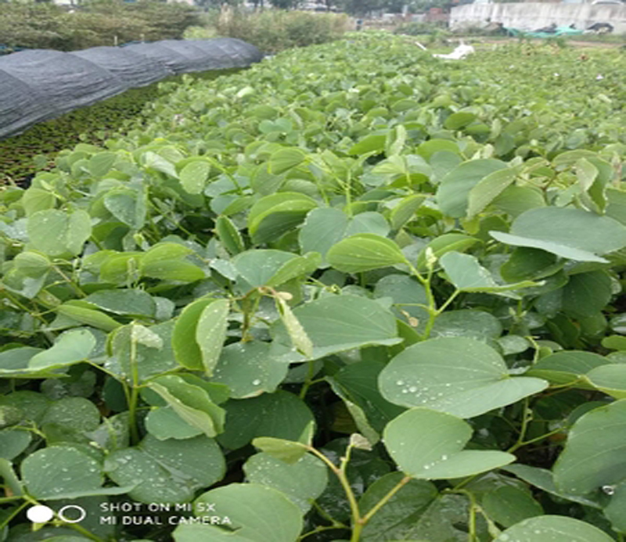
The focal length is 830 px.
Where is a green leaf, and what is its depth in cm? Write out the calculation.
Position in the image: (454, 378)
Opposite edges: (380, 373), (546, 384)
Size in pixels = sqrt((546 - 380)^2 + (384 - 373)^2) = 166 px
Real size ≈ 9.7 cm
Distance from the camera = focal length * real size / size in pixels = 830 * 9.7 / 166 = 48.5 cm
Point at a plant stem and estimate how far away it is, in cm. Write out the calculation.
Position in the image: (385, 499)
Opposite edges: (361, 522), (409, 476)
Size in pixels = sqrt((409 - 361)^2 + (522 - 476)^2) = 66 px
Real size ≈ 3.4 cm
Distance from the camera = focal length * real size / size in pixels = 830 * 3.4 / 66 = 42.8 cm
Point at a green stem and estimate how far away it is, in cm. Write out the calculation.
Position in the image: (133, 391)
Opposite edges: (133, 325), (134, 443)
Size in pixels = sqrt((134 - 133)^2 + (443 - 325)^2) = 118 px
Real size ≈ 7.1 cm
Distance from the camera = focal length * real size / size in pixels = 830 * 7.1 / 118 = 49.9 cm
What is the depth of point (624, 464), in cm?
44.8
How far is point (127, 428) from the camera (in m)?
0.51
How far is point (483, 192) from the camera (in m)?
0.61
